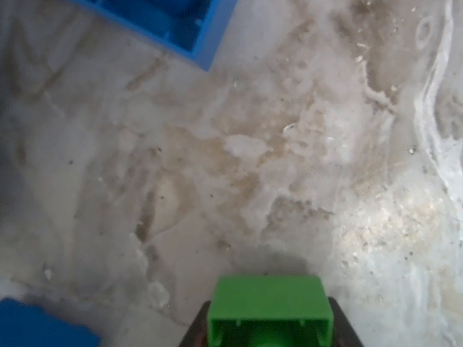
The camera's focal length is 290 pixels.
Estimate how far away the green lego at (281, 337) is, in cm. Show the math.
Real span ≈ 3.1 cm
Edges: (207, 337), (332, 337)
Span in pixels = 332 − 207 = 125 px
Depth = focal length × real span / span in pixels = 290 × 3.1 / 125 = 7.2 cm
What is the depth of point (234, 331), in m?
0.080
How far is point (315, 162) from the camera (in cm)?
9.4
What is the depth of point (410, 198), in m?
0.096
